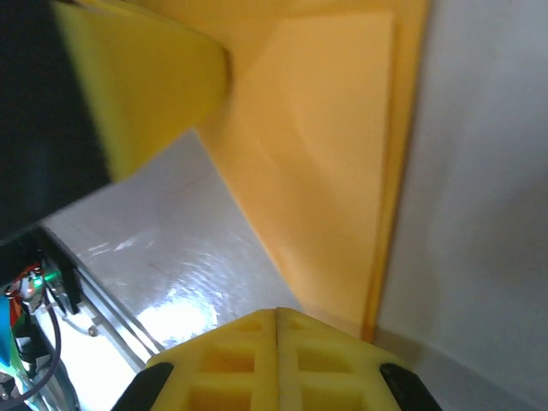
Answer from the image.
Q: Between point column 533, row 56 and point column 354, row 199, what's closest to the camera? Tell me briefly.
A: That's point column 533, row 56.
Q: What is the depth value of point column 126, row 163? [m] Tell me briefly.
A: Somewhere near 0.075 m.
Q: Give me the direct distance from point column 330, row 38 to point column 530, row 360. [m] Tell me briefly.
A: 0.075 m
Q: Work out how far point column 492, row 379 is from the camera's viewpoint. [m] Tell me briefly.
A: Maybe 0.072 m.
